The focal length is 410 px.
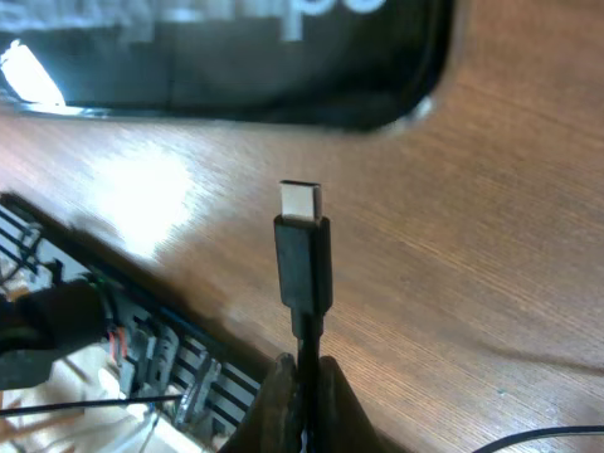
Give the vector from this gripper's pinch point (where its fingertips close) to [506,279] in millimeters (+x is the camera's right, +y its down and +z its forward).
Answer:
(125, -1, 156)

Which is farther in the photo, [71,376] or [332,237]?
[71,376]

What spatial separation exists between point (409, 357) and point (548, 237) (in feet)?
0.40

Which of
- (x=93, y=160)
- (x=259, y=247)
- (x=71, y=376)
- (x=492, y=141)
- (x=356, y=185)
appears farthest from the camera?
(x=71, y=376)

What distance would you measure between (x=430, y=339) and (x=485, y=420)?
0.213 ft

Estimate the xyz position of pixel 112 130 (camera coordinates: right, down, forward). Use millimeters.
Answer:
(-174, -89, 379)

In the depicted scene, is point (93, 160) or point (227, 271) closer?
point (227, 271)

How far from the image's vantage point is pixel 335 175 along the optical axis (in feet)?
0.95

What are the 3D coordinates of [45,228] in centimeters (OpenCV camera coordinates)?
(-26.3, 0.2, 42.4)

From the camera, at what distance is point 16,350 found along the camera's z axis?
289 mm

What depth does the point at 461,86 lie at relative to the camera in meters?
0.24

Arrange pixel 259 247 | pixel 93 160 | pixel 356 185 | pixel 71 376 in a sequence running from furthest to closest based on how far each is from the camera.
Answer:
pixel 71 376
pixel 93 160
pixel 259 247
pixel 356 185

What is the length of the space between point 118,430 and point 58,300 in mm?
1671

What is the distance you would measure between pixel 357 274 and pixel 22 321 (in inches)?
9.76

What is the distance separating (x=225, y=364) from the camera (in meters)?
0.34

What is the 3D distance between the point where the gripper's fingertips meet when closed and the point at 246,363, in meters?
0.27

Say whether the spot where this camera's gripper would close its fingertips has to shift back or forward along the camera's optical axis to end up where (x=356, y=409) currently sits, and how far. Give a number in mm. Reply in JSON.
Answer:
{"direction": "back", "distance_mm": 28}

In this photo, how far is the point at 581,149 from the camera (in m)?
0.22

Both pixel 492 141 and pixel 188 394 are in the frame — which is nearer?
pixel 492 141

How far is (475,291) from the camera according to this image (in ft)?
0.85

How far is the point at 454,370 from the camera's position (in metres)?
0.28

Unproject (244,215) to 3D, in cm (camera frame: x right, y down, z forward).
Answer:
(-4.6, -0.9, 33.0)

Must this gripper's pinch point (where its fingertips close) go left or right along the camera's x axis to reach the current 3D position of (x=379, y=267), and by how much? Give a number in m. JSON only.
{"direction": "right", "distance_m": 0.052}

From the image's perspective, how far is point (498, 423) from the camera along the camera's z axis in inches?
10.55

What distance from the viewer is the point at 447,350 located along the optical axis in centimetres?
27.5

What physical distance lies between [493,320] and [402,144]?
0.13 meters

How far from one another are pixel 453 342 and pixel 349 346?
0.08m
